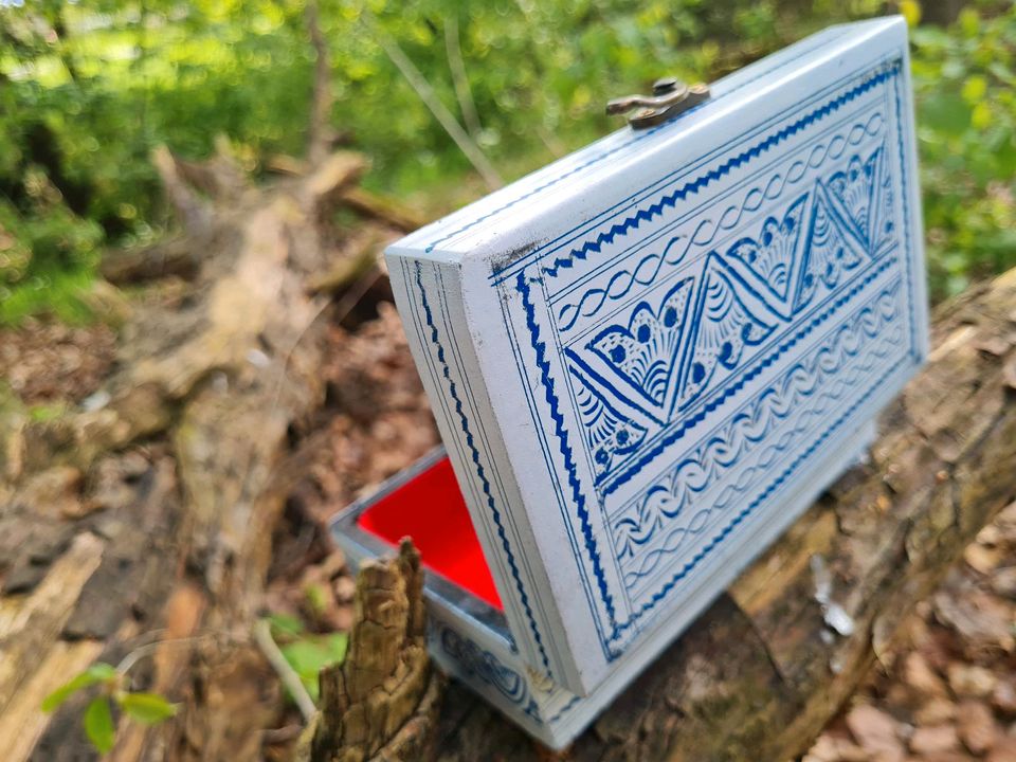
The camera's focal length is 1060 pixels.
Work out how far the white painted box at <658, 366> is from the camera's viewpoint.
220 mm
Work out how far the metal clasp is from the camera's viewpoint.
232 mm
Work out how far the twig at <436, 107> is from the camera's viewpoint.
701 mm
Work out how far the spot at <453, 294> is from the camera's viewpoint.
191 mm
Work out how far the spot at <874, 307> is from the camera's viewpoint.
274 mm
Work out how far the spot at <715, 497> is from the camera's viewpoint.
242 mm
How far is the spot at <542, 473> from me, looking through this camera?
205 mm
How long would a straight line from the white painted box at <658, 366> to the twig at <436, 107> be?
518 mm
